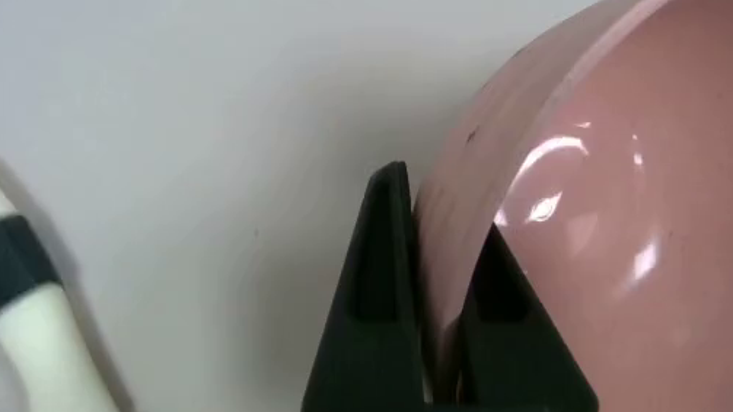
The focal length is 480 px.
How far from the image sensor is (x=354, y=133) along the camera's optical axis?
216 mm

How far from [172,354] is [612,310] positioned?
6.10 inches

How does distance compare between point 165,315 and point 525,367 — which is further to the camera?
point 165,315

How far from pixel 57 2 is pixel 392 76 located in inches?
5.89

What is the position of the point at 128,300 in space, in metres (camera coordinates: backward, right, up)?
(-0.178, -0.087, -0.035)

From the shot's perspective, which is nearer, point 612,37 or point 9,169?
point 612,37

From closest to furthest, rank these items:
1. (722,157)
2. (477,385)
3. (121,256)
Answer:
1. (477,385)
2. (722,157)
3. (121,256)

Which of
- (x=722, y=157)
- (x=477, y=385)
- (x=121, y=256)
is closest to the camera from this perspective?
(x=477, y=385)

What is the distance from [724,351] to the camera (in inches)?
5.61

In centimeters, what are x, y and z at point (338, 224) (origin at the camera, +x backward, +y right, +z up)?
(-20.1, -1.1, -0.8)

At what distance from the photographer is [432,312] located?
7.9 cm

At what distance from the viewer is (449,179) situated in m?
0.087

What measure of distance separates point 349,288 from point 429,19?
0.198 meters

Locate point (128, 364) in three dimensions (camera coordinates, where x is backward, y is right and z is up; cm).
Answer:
(-17.1, -8.4, -5.7)

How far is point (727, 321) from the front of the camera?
0.144m

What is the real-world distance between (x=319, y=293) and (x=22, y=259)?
0.337 feet

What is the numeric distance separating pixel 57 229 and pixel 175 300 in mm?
51

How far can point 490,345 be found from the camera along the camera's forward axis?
7.1 cm

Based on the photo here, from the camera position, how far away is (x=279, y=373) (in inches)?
7.05

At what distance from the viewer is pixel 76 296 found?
0.573 feet

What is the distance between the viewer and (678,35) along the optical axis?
0.382 ft

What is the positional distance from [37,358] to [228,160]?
95 mm

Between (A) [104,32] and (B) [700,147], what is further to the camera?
(A) [104,32]
